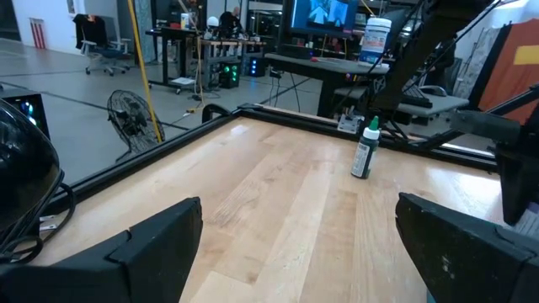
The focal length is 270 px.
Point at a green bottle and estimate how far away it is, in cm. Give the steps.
Position in the image: (365, 151)
Opposite edges: (357, 176), (376, 116)
Apparent size = sqrt((376 - 357)**2 + (176 - 116)**2) = 63 px
Real size ~ 12.1 cm
Distance from the camera = focal length * real size / apparent size = 270 * 12.1 / 63 = 51.9 cm
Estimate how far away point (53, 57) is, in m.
5.049
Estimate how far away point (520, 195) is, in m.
0.262
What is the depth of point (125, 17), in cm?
462.5
